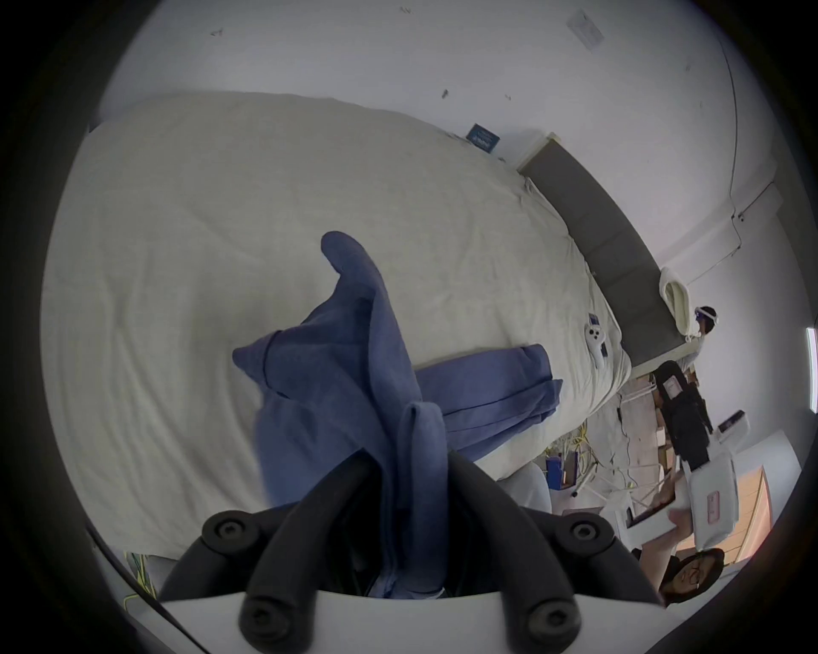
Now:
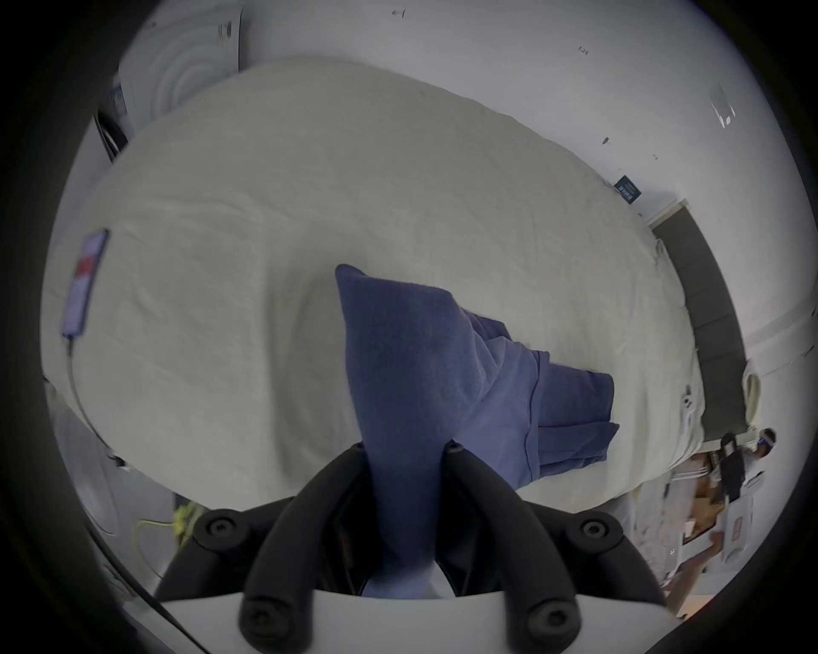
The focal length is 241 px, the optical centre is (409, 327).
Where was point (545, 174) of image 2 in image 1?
[340, 138]
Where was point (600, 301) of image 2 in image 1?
[391, 250]
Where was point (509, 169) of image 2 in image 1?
[278, 148]
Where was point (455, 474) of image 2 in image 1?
on the gripper
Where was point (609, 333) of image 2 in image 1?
[409, 285]
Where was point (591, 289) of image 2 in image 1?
[374, 241]
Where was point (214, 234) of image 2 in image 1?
out of view
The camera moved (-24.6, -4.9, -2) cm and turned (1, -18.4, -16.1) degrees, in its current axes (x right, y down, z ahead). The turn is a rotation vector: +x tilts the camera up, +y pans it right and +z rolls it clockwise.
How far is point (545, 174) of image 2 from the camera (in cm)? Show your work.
In image 1: (340, 138)
Lens distortion: too large to triangulate
Depth by eye: about 48.4 cm
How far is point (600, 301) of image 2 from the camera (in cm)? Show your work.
In image 1: (391, 250)
Lens distortion: too large to triangulate
Depth by eye: about 36.7 cm
